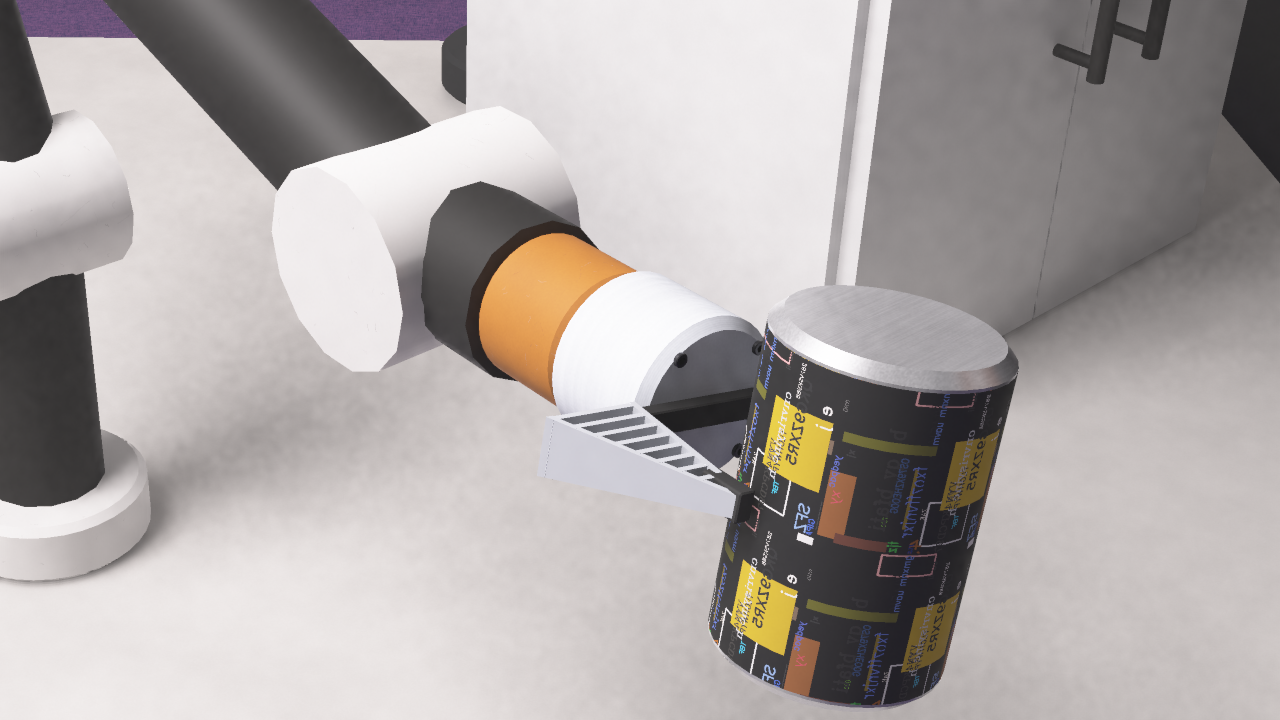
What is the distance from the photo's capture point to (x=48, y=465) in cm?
102.3

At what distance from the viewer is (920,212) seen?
1.166m

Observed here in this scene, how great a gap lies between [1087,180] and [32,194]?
68.4 cm

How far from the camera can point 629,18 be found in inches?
46.98

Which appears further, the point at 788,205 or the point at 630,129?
the point at 630,129

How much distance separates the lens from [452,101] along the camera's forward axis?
157.6cm

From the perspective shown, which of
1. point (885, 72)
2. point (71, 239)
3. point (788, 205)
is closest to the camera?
point (71, 239)

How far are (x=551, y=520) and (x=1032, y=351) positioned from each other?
371 millimetres

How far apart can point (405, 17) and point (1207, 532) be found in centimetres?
267.5

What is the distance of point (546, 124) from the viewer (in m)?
1.284

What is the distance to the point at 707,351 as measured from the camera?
632 mm

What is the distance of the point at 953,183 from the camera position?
1.180 meters

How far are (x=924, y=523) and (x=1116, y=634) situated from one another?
528mm

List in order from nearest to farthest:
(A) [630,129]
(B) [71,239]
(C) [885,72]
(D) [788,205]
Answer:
(B) [71,239]
(C) [885,72]
(D) [788,205]
(A) [630,129]

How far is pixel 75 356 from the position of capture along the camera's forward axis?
1006 millimetres

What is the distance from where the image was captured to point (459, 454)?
1.159 m

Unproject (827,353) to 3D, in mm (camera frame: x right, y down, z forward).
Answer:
(52, -2, 550)

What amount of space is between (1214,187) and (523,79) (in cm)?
56.8

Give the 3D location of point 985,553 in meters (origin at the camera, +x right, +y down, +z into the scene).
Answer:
(0.193, 0.108, 1.105)

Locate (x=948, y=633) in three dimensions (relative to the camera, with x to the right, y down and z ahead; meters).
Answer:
(0.092, 0.082, 0.592)

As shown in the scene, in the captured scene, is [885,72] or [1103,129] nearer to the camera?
[885,72]

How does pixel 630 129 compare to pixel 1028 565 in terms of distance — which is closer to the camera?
pixel 1028 565

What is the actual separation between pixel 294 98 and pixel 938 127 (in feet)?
1.634
